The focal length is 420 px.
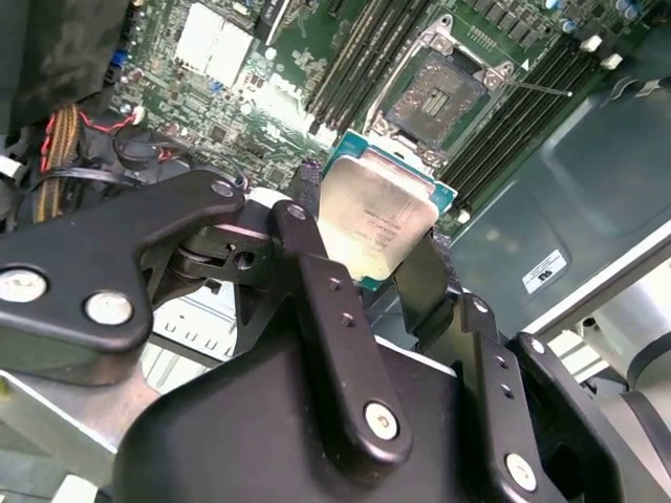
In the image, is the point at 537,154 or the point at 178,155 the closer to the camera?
the point at 537,154

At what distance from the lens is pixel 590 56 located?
0.283 metres

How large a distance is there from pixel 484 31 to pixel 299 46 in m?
0.129

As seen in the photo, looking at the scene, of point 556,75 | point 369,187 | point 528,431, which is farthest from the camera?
point 556,75

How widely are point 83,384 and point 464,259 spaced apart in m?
0.324

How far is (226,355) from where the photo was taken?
1.240 ft

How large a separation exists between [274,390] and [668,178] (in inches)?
9.64

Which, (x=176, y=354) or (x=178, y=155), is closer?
(x=178, y=155)

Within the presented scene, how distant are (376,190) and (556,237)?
0.183m

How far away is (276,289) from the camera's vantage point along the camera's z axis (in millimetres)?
93

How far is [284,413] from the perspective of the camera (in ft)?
0.206

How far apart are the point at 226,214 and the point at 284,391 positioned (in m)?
0.048

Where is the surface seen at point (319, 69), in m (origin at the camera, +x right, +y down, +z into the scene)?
(-0.011, -0.132, 0.304)

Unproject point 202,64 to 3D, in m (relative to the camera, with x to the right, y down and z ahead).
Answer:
(-0.095, -0.134, 0.300)

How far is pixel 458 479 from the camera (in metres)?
0.068

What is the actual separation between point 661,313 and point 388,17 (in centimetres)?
32.7

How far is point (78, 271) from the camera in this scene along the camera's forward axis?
0.064 meters

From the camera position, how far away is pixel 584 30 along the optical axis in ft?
0.887

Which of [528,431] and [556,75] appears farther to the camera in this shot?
[556,75]

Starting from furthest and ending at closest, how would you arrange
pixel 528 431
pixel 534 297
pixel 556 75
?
1. pixel 556 75
2. pixel 534 297
3. pixel 528 431

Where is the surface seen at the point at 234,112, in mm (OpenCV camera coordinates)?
(-79, -108, 328)

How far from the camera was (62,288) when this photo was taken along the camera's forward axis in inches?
2.37

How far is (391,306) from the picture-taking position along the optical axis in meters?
0.422
